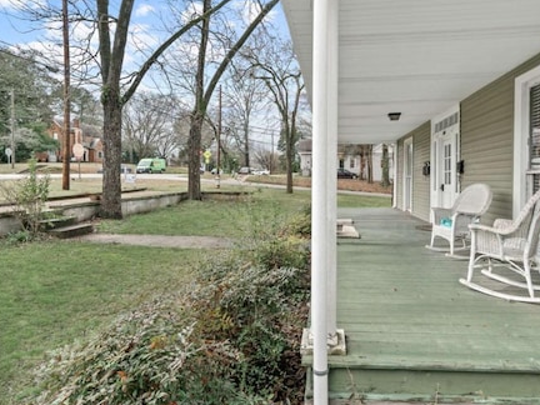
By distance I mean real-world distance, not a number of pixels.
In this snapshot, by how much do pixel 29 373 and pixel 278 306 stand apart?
5.57 feet

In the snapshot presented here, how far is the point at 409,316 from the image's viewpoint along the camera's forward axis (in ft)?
8.03

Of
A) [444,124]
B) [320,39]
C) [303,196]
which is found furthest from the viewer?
[303,196]

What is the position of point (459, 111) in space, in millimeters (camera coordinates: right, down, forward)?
(3247, -1551, 5859)

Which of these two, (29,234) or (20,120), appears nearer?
(29,234)

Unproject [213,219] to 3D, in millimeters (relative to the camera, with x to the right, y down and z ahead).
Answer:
(-1496, 431, 10352)

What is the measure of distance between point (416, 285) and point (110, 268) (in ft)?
14.0

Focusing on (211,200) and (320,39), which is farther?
(211,200)

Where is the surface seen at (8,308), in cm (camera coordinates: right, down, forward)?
(-255, 102, 404)

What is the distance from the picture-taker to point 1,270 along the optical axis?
5.30 meters

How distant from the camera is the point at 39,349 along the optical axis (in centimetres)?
316

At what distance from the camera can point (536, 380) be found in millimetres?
1725

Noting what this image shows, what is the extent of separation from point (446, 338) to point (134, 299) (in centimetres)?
317

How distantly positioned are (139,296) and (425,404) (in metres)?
3.16

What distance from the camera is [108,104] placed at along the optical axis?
29.5 feet

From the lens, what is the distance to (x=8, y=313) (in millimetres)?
3909

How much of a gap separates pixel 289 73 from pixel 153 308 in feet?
52.5

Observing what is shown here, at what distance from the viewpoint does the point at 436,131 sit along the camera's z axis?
7.36 meters

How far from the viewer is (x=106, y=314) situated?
12.6 ft

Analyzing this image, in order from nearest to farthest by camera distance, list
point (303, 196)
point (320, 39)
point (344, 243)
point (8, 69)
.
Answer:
point (320, 39), point (344, 243), point (303, 196), point (8, 69)

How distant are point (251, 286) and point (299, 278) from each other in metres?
1.06

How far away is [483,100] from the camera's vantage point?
488cm
